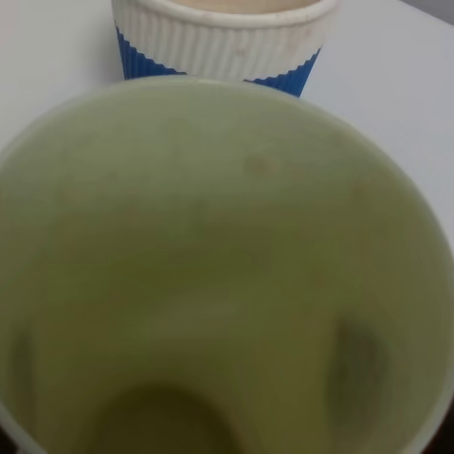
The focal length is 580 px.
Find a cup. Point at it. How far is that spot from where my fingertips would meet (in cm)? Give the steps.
Where the fingertips would meet: pixel (182, 371), depth: about 12.0 cm
Cup: pixel (167, 37), depth: about 18.0 cm
Forward = object depth - fingertip depth = 18.0 - 12.0 = 6.0 cm
Right of the fingertips: about -0.4 cm
Down from the fingertips: about -8.9 cm
Straight-line distance = sqrt(forward^2 + right^2 + down^2) = sqrt(6.0^2 + (-0.4)^2 + (-8.9)^2) = 10.7 cm
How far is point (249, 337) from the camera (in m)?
0.153
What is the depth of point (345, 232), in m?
0.118
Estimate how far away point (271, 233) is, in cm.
13.2
